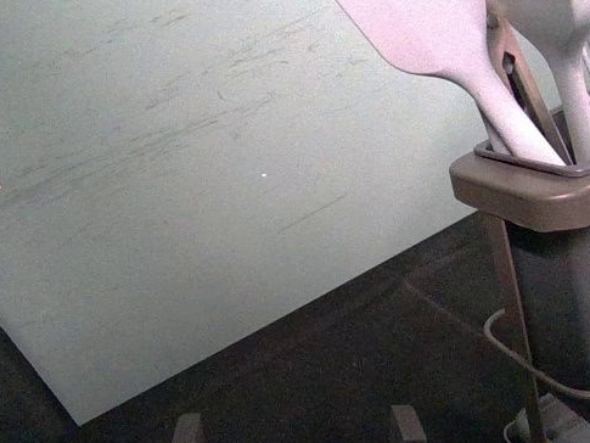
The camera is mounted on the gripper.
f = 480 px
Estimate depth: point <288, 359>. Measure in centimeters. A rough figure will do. The camera is 39 centimeters from point <288, 359>.
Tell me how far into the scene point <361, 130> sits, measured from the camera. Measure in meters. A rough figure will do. I'd say 0.74 meters.
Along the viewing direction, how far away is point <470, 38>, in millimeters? Somewhere near 178 millimeters.
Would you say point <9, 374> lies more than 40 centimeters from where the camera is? yes
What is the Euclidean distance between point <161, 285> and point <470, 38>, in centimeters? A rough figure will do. Estimated: 59 centimeters.
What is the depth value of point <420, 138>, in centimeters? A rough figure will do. 78 centimeters.
